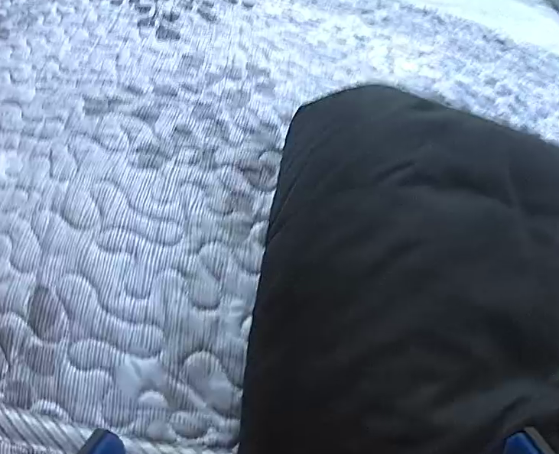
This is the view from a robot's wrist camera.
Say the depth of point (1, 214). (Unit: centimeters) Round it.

approximately 24 cm

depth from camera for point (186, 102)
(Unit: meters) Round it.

approximately 0.34 m

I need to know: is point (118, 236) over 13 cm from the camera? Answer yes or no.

yes

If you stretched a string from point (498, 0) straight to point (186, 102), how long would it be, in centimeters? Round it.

approximately 80 cm

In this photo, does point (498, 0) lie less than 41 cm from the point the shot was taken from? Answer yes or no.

no

